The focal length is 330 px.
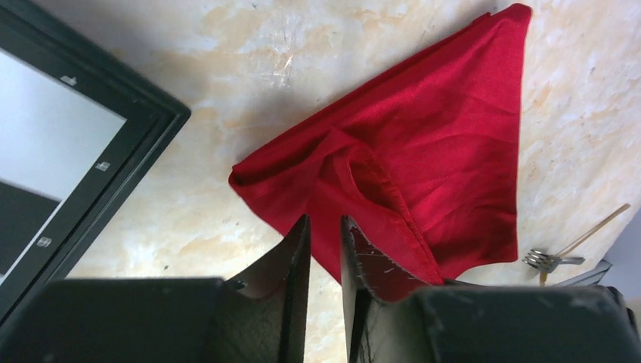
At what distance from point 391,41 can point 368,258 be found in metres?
0.12

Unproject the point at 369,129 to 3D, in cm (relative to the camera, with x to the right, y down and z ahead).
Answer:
(2.4, -2.8, 17.9)

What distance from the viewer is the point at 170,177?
0.14m

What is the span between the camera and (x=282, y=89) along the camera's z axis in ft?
0.49

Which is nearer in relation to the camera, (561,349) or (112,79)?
(561,349)

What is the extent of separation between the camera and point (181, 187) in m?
0.15

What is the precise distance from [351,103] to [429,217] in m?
0.12

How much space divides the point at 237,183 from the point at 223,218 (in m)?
0.02

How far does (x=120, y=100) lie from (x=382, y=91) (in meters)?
0.12

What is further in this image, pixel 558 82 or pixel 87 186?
pixel 558 82

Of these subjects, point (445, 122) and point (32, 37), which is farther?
point (445, 122)

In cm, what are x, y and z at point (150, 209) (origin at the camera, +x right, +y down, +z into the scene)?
(-8.0, 1.3, 14.8)

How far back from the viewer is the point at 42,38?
89 mm

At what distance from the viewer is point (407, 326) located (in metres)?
0.03

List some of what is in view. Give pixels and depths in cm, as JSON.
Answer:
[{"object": "dark fork", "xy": [550, 259], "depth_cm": 40.2}, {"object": "thin tan spoon handle", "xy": [595, 229], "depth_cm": 46.4}]

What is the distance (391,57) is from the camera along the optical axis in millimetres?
167

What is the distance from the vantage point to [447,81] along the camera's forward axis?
0.610ft

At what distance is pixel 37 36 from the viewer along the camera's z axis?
3.46 inches
